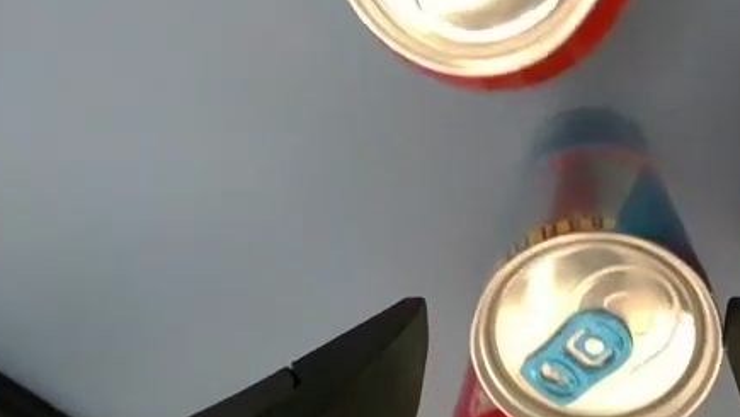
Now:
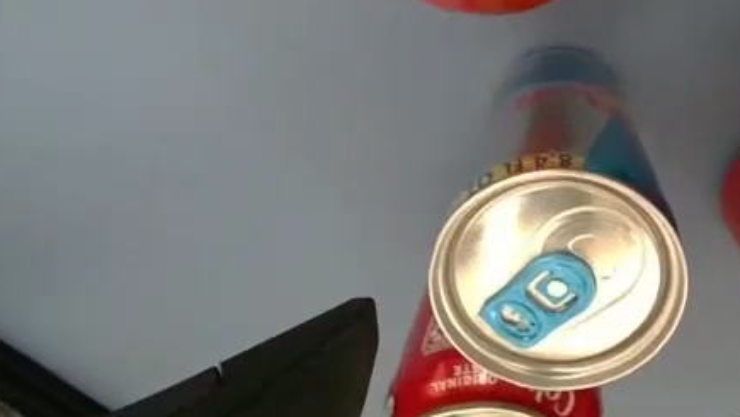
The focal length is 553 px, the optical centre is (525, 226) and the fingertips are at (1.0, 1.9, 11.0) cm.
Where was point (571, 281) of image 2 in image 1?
[608, 338]
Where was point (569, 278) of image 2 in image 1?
[605, 335]
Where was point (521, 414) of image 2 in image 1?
out of view
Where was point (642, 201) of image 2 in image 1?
[671, 258]
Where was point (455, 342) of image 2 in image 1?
[497, 402]
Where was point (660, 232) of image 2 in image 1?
[692, 287]
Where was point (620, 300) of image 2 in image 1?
[657, 355]
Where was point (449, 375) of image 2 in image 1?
out of view
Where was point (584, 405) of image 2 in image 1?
out of view
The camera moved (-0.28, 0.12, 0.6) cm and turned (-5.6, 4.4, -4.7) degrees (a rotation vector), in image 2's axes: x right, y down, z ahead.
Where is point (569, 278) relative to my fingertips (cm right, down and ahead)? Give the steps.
Same point in image 1: (605, 335)
Lens distortion: small
With the camera's turn undone = (605, 335) rotated by (5.6, -4.4, 4.7) degrees = (554, 283)
Disparity in x = 554 − 569 = -15 px
Pixels from centre = 554 − 525 = 29 px
Depth = (focal length × move right − pixels from centre × move ahead) ÷ disparity = (553 × (-0.28) − 29 × 0.6) ÷ (-15) = (-154.84 − 17.4) ÷ (-15) = -172.24 ÷ (-15) = 11.5 cm
Right of the camera = (x − centre x) × depth ÷ focal length = (569 − 525) × 11.5 ÷ 553 = 0.9 cm
Down from the camera = (y − centre y) × depth ÷ focal length = (278 − 226) × 11.5 ÷ 553 = 1.1 cm
From the fingertips = (right, down, depth) − fingertips = (0.9, 1.1, 11.5) − (1.0, 1.9, 11.0) = (-0.1, -0.8, 0.5) cm
Between the fingers? maybe
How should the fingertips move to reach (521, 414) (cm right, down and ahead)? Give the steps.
Same point in image 1: out of view, so can't triangulate
Depth by eye ≈ 13.8 cm
Right of the camera = (x − centre x) × depth ÷ focal length = (521 − 525) × 13.8 ÷ 553 = -0.1 cm
Down from the camera = (y − centre y) × depth ÷ focal length = (414 − 226) × 13.8 ÷ 553 = 4.7 cm
From the fingertips = (right, down, depth) − fingertips = (-0.1, 4.7, 13.8) − (1.0, 1.9, 11.0) = (-1.1, 2.8, 2.8) cm
Between the fingers? no
